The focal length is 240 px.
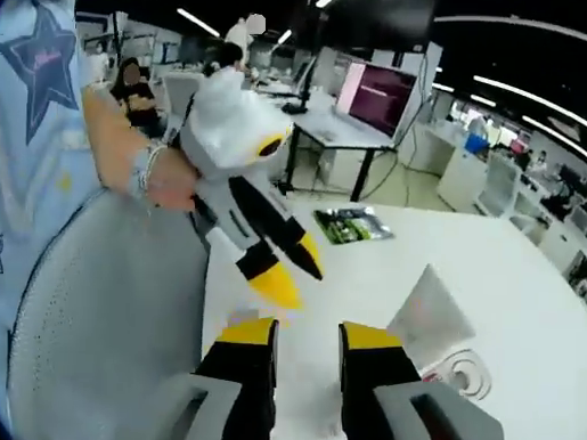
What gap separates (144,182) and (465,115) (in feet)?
17.982

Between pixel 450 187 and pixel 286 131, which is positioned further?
pixel 450 187

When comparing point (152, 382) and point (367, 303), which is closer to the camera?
point (152, 382)

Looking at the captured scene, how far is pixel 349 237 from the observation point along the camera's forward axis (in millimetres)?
467

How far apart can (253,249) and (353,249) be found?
298mm

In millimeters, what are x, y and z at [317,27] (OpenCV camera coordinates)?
(127, -1211, 1162)

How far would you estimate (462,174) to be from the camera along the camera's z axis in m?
2.259

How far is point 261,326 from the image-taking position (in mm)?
97

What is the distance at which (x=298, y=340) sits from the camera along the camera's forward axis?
0.273m

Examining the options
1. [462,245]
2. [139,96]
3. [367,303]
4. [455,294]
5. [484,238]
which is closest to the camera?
[367,303]

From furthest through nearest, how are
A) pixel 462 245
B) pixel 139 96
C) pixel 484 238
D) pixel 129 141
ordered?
pixel 139 96, pixel 484 238, pixel 462 245, pixel 129 141

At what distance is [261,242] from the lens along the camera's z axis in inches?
7.50

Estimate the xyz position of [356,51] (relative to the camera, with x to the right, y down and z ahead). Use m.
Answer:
(0.221, -0.621, 0.710)

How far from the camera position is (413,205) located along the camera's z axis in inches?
91.48

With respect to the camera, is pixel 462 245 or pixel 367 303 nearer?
pixel 367 303

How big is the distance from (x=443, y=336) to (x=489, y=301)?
1.354ft

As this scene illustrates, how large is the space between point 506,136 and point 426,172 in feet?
7.744

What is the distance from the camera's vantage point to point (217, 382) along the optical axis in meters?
0.058

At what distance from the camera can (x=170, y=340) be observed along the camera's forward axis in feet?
0.765

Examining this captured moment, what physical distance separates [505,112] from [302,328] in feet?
18.191

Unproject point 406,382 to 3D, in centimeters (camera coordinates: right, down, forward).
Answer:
(3.4, 5.2, 5.7)

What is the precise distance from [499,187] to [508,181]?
0.384 ft

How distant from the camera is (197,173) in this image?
0.178 m
